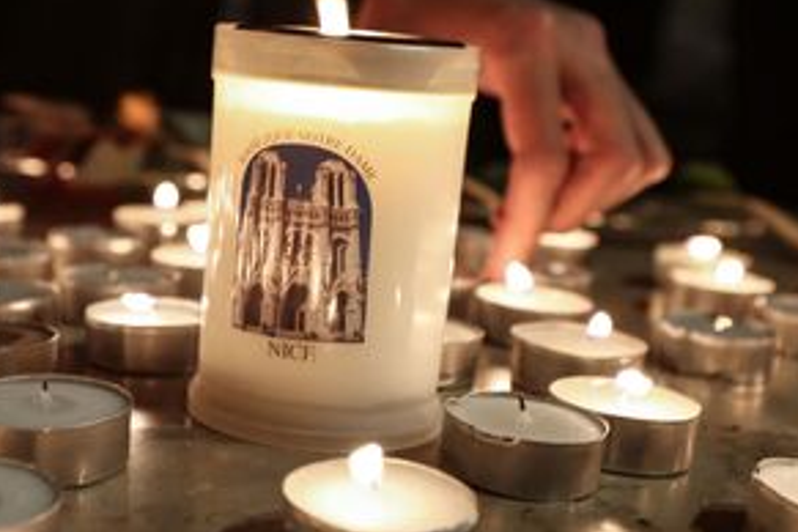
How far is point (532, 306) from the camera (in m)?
0.399
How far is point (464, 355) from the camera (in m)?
0.350
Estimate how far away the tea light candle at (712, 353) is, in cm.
37.4
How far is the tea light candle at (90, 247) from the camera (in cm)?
43.4
